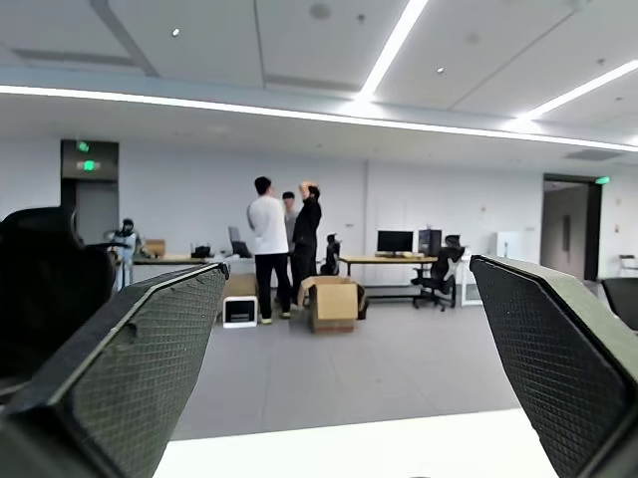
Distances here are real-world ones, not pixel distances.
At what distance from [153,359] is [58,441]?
2.2 cm

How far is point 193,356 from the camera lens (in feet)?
0.26

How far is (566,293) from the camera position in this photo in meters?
0.06

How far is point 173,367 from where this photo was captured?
0.226 feet

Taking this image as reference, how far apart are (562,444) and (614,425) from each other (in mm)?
19

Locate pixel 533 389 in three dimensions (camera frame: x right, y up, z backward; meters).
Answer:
(0.046, -0.030, -0.068)

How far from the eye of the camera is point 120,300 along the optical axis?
6.1 centimetres

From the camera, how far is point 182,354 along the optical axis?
7.3 centimetres

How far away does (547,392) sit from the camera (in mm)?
64

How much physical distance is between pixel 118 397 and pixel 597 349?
8.2cm

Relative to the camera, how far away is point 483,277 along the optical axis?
0.293 ft

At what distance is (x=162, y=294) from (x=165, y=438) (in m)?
0.03

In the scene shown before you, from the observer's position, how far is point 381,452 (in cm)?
39.3

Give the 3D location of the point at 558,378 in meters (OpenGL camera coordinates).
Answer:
(0.046, -0.025, -0.061)
